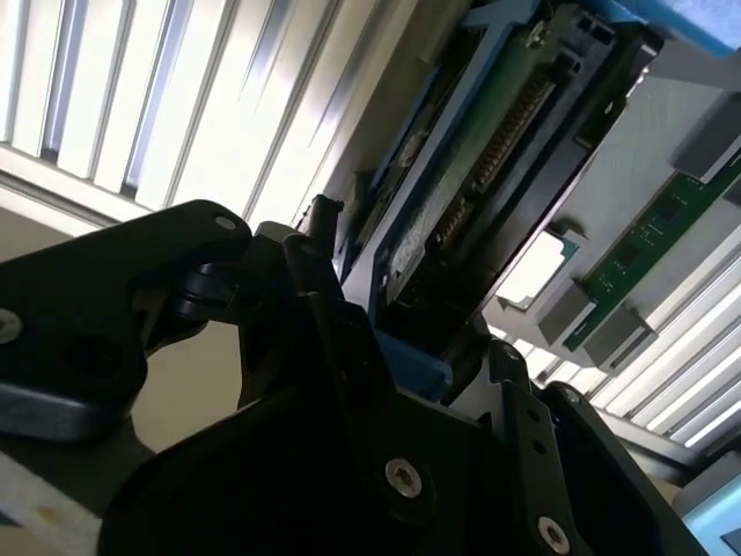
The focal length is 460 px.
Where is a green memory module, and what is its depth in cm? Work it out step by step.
Location: (686, 197)
Edge pixels: (630, 227), (662, 256)
Size in pixels = sqrt((662 - 630)**2 + (256 - 227)**2) = 43 px
Real size ~ 2.2 cm
Depth = focal length * real size / size in pixels = 460 * 2.2 / 43 = 23.5 cm
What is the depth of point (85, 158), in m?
0.238
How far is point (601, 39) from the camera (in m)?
0.095
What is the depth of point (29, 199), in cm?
24.9
